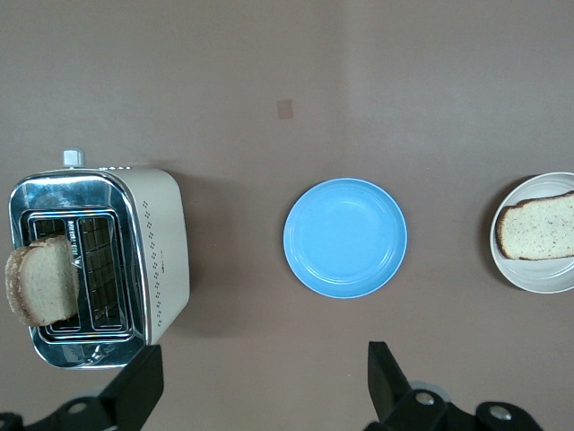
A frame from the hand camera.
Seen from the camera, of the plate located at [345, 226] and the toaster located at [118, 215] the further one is the plate.
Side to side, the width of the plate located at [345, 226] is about 198 millimeters.
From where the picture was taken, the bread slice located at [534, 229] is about 553 millimeters away.
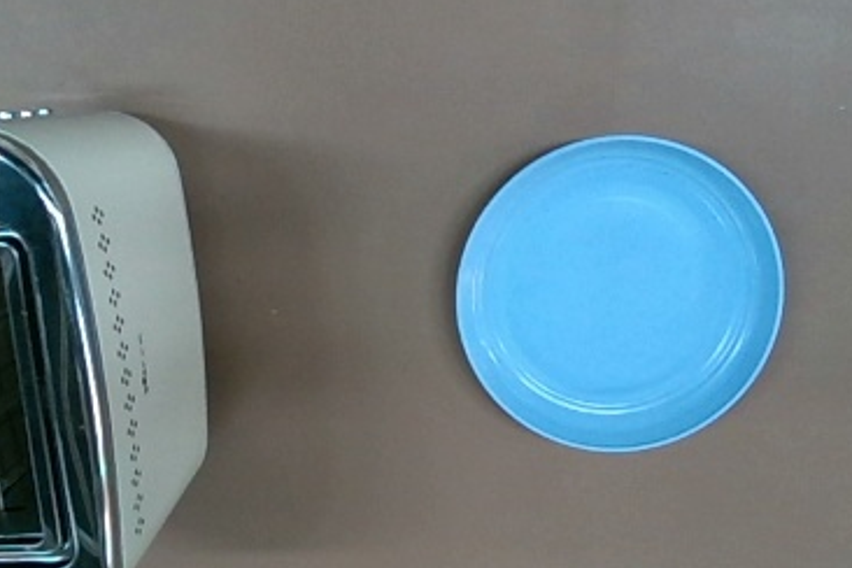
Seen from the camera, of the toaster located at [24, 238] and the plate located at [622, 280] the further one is the plate.
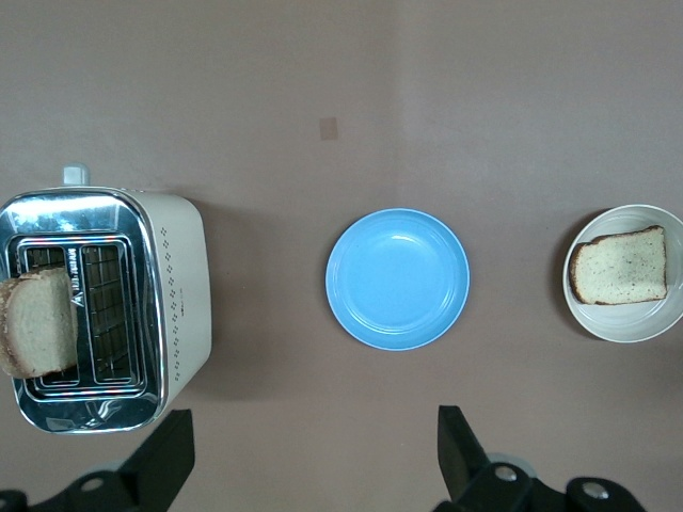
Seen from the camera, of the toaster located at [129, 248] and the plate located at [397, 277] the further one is the plate.
